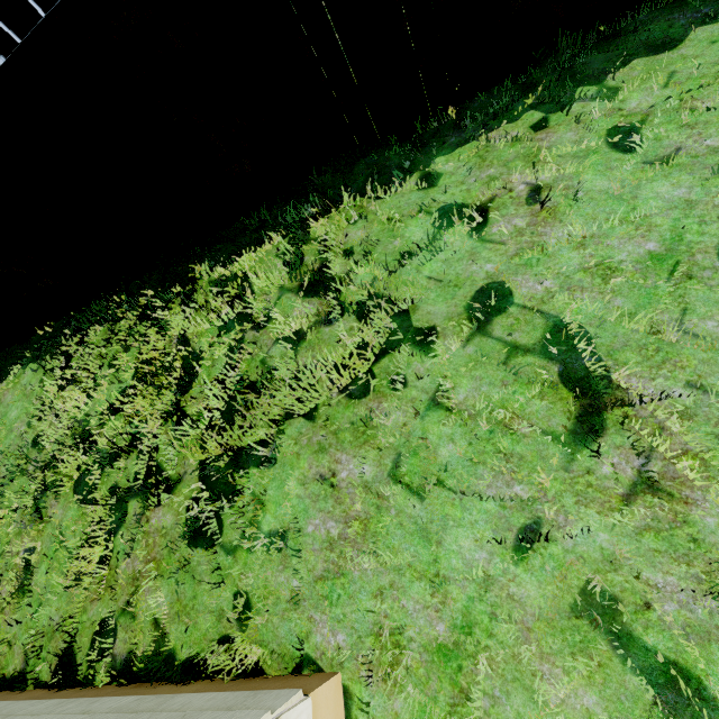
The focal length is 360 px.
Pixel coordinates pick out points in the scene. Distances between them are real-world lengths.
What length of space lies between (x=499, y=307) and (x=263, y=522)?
7.41ft

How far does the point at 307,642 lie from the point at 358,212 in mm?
3319

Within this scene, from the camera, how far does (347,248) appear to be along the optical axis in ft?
10.9

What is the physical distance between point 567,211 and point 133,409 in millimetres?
4129

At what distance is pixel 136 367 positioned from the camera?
13.1ft

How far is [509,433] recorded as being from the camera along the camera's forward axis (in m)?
2.14

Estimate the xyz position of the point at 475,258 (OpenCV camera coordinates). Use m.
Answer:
(0.88, -0.76, 2.71)

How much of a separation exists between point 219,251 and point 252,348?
5.23 feet

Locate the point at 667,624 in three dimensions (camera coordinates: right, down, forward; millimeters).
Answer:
(1346, 1155, 1569)

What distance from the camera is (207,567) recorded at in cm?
263

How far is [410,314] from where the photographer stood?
9.05 ft

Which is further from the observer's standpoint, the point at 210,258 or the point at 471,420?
the point at 210,258

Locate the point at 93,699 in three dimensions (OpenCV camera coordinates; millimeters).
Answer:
(-1601, 2048, 2166)

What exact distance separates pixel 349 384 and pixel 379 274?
913 mm

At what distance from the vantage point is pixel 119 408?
3.77 meters

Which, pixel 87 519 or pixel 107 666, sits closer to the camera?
pixel 107 666

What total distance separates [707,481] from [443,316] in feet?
5.42

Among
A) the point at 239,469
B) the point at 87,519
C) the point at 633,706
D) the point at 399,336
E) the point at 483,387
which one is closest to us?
the point at 633,706

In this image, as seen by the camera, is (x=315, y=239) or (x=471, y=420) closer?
(x=471, y=420)

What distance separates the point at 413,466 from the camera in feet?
7.53

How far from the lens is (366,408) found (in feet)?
8.53

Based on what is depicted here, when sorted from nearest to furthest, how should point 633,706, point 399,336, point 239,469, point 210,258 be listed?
point 633,706 < point 399,336 < point 239,469 < point 210,258

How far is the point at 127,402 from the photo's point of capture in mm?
3732
